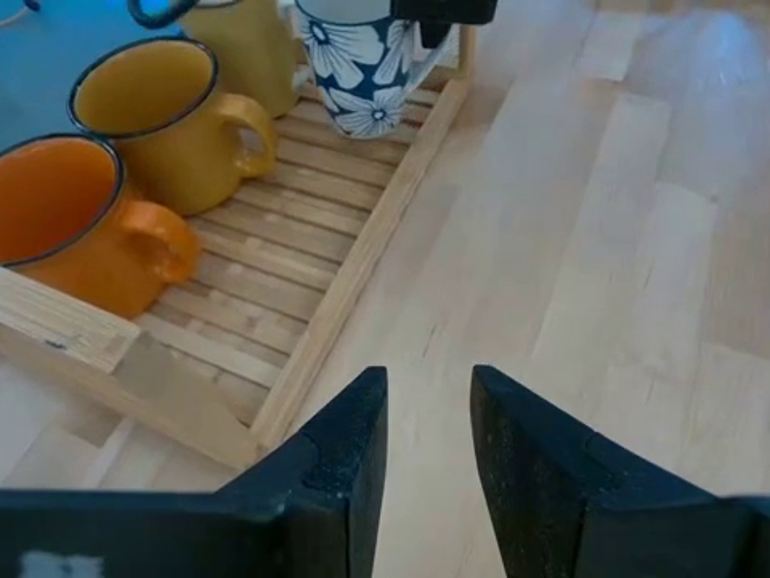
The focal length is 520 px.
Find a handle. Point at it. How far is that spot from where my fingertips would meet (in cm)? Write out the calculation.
Where the fingertips would meet: pixel (426, 385), depth ≈ 11.0 cm
Handle: pixel (151, 219), depth ≈ 32.1 cm
Ahead = object depth − fingertip depth = 32.1 − 11.0 = 21.1 cm
Right of the fingertips ≈ -15.1 cm
Down from the fingertips ≈ -6.6 cm
Distance = √(ahead² + right² + down²) = √(21.1² + (-15.1)² + (-6.6)²) = 26.8 cm
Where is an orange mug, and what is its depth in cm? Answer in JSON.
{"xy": [47, 211], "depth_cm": 35.7}
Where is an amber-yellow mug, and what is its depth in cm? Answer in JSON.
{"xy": [146, 103], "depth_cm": 40.6}
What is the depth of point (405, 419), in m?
0.324
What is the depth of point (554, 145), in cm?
44.1
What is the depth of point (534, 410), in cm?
8.3
